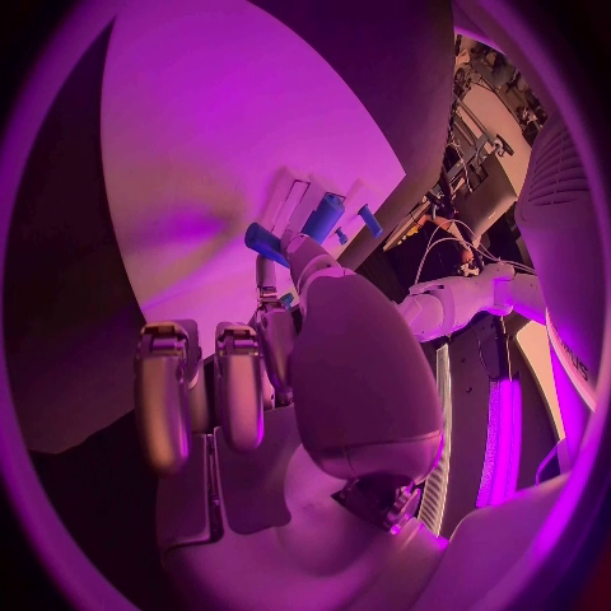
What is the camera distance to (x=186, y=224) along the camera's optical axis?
91 mm

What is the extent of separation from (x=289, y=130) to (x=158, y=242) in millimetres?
100

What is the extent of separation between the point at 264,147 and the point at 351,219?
7.55 inches

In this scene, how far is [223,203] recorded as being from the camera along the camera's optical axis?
10.0 cm

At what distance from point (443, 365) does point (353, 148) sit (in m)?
3.602

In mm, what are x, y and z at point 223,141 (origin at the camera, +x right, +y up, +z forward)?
(-41, 69, 69)

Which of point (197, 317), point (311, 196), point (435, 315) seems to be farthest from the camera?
point (435, 315)

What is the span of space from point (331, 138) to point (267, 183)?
5.9 cm

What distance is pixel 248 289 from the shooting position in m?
0.222

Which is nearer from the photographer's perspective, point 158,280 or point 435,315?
point 158,280

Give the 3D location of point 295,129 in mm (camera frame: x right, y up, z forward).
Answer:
(-3, 91, 88)

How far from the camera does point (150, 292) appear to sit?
10.3cm

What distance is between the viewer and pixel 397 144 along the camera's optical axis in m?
0.165

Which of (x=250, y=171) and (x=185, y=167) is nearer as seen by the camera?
(x=185, y=167)

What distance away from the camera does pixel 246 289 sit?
21.7 centimetres

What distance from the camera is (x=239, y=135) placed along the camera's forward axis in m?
0.072

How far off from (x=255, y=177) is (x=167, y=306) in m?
0.117

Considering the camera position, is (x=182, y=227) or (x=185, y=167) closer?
(x=185, y=167)

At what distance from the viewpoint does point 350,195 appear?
19.3 centimetres

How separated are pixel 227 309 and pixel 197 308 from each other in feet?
0.178

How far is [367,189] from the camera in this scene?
0.207 metres

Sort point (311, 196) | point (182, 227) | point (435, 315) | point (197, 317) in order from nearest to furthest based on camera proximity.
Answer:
point (182, 227) < point (311, 196) < point (197, 317) < point (435, 315)

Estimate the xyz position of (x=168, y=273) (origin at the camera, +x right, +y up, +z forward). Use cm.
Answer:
(-10.0, 2.0, 10.6)
